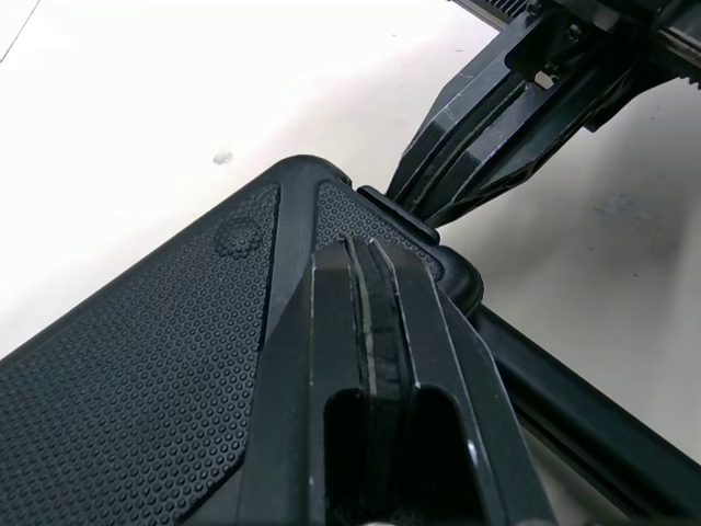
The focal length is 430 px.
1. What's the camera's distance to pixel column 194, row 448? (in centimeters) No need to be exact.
Somewhere near 8 centimeters.
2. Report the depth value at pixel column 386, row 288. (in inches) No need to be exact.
It's about 3 inches away.
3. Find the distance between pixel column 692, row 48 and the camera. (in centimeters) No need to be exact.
Approximately 10 centimeters.
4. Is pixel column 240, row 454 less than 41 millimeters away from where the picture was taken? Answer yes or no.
No.
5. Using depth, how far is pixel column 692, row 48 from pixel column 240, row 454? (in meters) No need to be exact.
I'd say 0.13 meters.
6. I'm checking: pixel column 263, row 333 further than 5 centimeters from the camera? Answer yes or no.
Yes.
